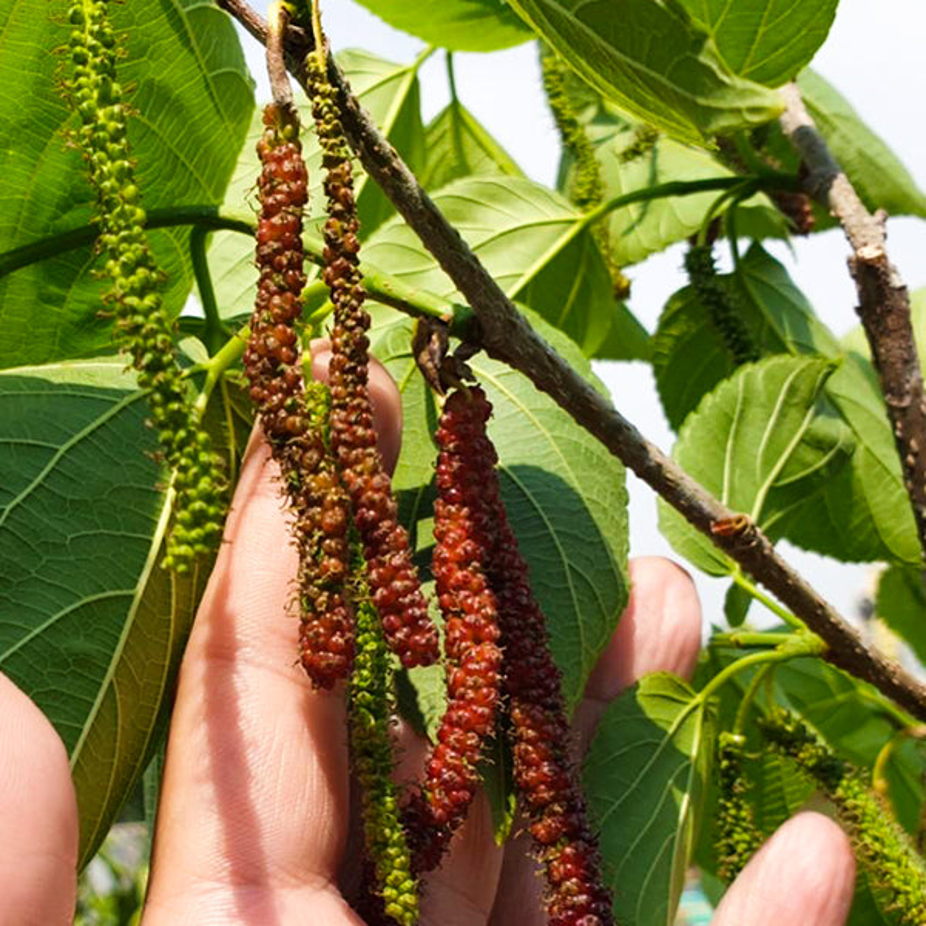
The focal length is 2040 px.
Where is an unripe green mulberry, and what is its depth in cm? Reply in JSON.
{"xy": [378, 766], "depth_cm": 25.8}
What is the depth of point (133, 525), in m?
0.29
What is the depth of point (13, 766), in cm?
25.2
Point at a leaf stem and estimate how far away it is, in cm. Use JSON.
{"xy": [207, 292], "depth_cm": 30.6}
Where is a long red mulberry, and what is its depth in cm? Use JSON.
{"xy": [358, 406], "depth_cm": 25.0}
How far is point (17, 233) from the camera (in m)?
0.30
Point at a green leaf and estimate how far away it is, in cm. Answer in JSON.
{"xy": [534, 494], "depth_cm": 31.7}
